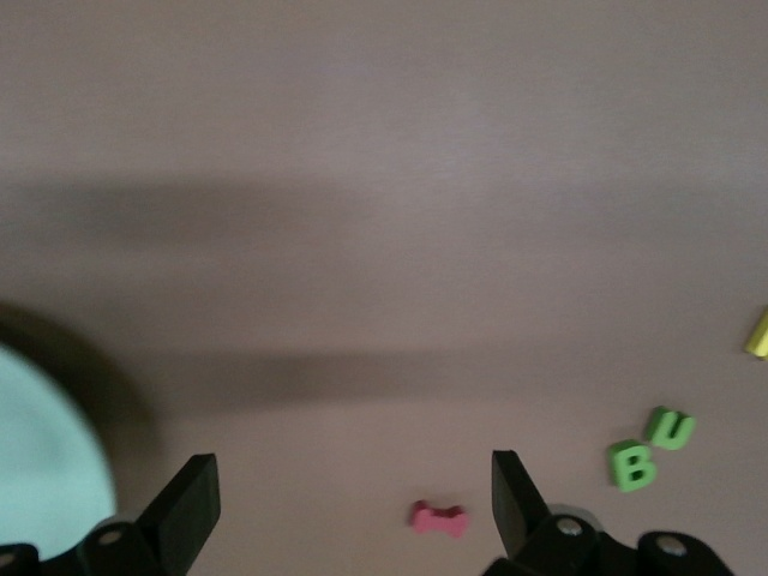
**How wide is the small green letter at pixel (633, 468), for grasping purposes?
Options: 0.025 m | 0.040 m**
0.025 m

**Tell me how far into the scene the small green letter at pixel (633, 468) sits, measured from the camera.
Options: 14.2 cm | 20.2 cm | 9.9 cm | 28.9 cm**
28.9 cm

